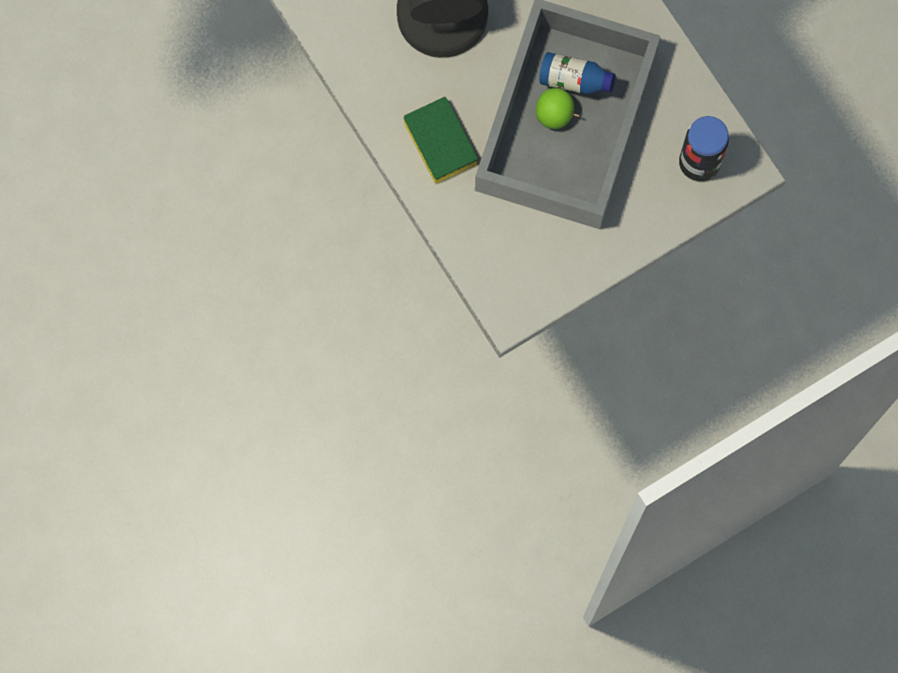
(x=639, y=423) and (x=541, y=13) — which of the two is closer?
(x=541, y=13)

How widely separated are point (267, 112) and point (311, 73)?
4.57 inches

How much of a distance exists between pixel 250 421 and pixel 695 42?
3.728ft

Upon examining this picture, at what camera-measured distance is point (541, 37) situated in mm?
3752

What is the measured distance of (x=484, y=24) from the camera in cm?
372.7

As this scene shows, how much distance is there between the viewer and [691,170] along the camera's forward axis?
365.7 centimetres

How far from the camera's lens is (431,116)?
3.694m

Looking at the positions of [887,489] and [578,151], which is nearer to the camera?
[578,151]

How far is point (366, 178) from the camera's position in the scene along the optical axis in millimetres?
4638

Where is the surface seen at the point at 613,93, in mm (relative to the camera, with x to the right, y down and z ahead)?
(254, -375, 3731)

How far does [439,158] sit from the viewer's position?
144.83 inches

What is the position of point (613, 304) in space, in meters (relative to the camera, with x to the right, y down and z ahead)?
(0.311, -0.061, 4.580)

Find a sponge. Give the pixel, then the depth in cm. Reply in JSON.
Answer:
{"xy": [440, 140], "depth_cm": 368.5}

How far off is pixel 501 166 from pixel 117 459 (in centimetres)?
117.6

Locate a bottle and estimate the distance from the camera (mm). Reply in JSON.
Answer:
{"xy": [574, 75], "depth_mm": 3659}

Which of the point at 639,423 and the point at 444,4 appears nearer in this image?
the point at 444,4

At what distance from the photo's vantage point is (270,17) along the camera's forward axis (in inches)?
185.63

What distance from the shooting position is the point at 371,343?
4.563 m

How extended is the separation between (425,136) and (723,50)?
118.7 centimetres
